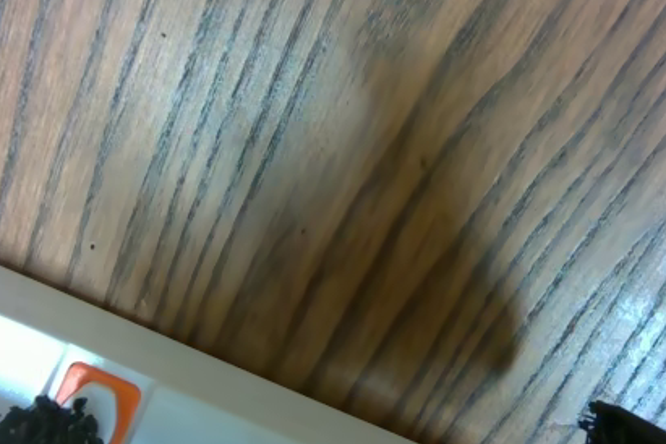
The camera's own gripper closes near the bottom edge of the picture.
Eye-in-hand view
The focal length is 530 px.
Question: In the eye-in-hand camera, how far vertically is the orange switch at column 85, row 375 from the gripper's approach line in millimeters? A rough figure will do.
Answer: Just 4 mm up.

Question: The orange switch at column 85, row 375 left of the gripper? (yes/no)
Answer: Yes.

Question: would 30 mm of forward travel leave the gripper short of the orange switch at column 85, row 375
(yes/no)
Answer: No.

